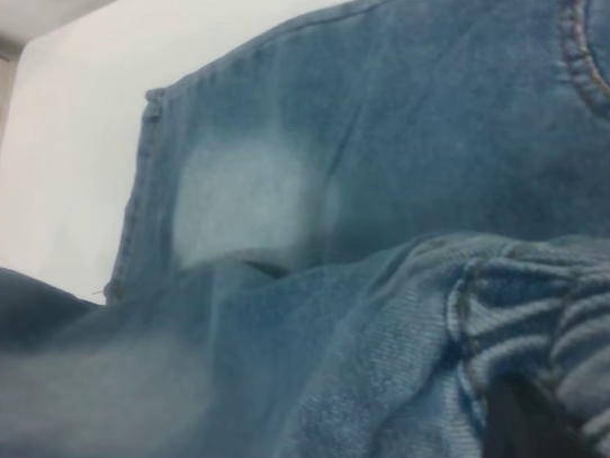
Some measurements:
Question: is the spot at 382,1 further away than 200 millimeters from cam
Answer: Yep

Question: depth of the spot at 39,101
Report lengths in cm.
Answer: About 82.4 centimeters

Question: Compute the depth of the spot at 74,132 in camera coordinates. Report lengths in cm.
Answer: About 72.4 centimeters

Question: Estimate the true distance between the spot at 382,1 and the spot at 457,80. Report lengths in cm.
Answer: About 8.5 centimeters

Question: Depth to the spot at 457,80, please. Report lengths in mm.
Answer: About 330 millimeters

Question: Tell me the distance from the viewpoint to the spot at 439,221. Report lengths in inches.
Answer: About 12.4 inches

